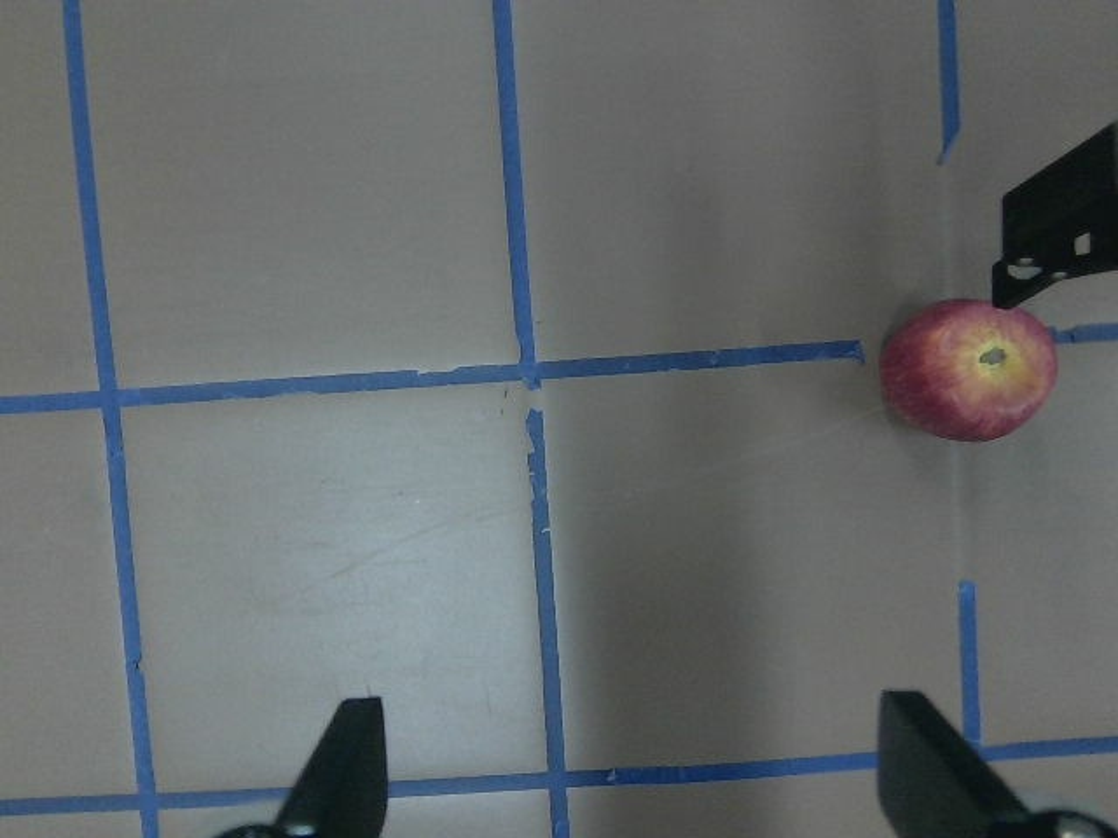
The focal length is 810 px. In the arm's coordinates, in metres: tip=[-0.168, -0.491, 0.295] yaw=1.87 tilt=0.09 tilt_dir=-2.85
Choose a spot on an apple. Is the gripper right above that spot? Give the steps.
Apple: at (968, 370)
Going straight down, the gripper lands at: (590, 513)
Offset right in the picture ≈ 0.181 m
Offset up in the picture ≈ 0.075 m
Picture right, in the arm's axes = (cos(yaw), sin(yaw)) = (cos(1.87), sin(1.87)) = (-0.295, 0.956)
Picture up, in the arm's axes = (-sin(yaw), cos(yaw)) = (-0.956, -0.295)
Move = offset right * picture right + offset up * picture up = 0.181 * (-0.295, 0.956) + 0.075 * (-0.956, -0.295) = (-0.125, 0.151) m
Target = tip + move = (-0.168, -0.491) + (-0.125, 0.151) = (-0.293, -0.340) m
Length of the move = sqrt((-0.125)^2 + 0.151^2) = 0.196 m
Lined up (within 0.02 m)? 0.196 >= 0.02, so no
